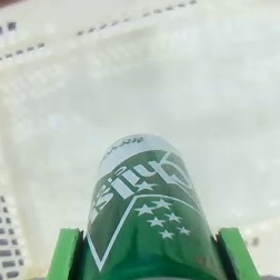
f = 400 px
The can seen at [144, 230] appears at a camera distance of 118 millimetres.
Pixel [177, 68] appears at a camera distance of 422 millimetres.
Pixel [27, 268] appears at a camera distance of 415 millimetres.
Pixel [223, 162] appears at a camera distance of 426 millimetres.
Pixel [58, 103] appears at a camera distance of 427 millimetres.
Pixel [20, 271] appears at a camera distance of 392 millimetres.
